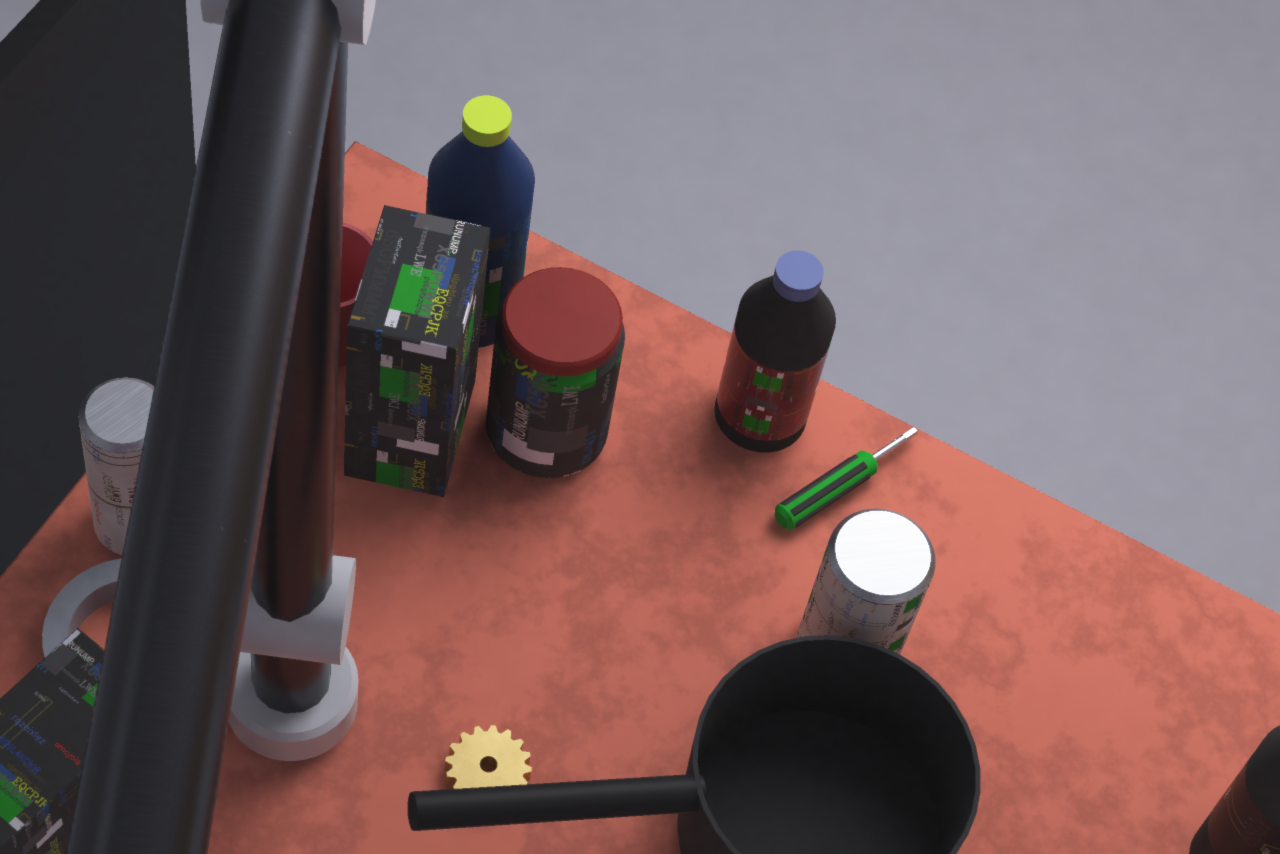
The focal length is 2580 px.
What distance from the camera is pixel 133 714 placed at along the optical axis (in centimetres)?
88.3

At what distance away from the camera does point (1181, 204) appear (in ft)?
8.99

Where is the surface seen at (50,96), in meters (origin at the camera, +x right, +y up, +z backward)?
(-0.389, 0.218, -1.702)

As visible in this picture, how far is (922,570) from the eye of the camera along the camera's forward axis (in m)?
1.55

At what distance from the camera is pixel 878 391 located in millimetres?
2570

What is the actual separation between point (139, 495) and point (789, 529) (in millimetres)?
805

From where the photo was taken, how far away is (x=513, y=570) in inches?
65.18

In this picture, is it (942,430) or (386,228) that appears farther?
(942,430)

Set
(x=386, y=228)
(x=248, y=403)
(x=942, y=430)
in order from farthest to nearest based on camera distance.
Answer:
1. (x=942, y=430)
2. (x=386, y=228)
3. (x=248, y=403)

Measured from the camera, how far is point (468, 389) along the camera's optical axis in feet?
5.53

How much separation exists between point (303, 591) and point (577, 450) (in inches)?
11.43

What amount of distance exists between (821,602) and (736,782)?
12.4 centimetres

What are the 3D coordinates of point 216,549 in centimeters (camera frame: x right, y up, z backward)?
(-15.1, -4.4, -91.8)

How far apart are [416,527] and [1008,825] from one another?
42.0 centimetres

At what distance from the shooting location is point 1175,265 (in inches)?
106.15

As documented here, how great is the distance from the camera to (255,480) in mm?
942
